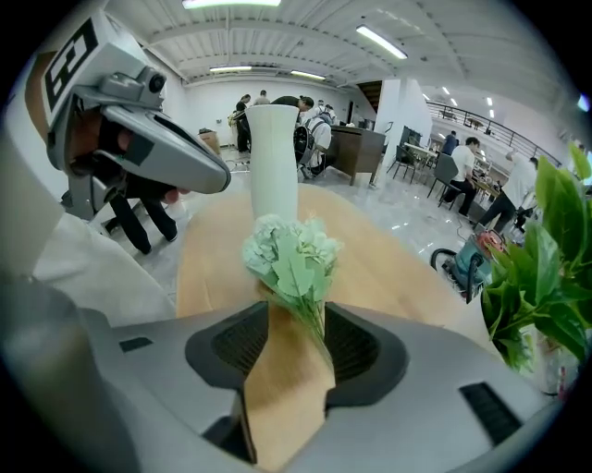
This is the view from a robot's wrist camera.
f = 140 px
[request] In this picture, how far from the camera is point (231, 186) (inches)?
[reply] Approximately 67.9in.
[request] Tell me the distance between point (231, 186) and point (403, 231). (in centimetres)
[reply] Approximately 205.7cm.
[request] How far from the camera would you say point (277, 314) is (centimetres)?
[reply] Approximately 18.8cm.
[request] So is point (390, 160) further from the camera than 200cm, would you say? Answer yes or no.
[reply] Yes.
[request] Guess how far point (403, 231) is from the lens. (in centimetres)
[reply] Approximately 112.5cm.
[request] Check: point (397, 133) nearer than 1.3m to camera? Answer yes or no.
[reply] No.
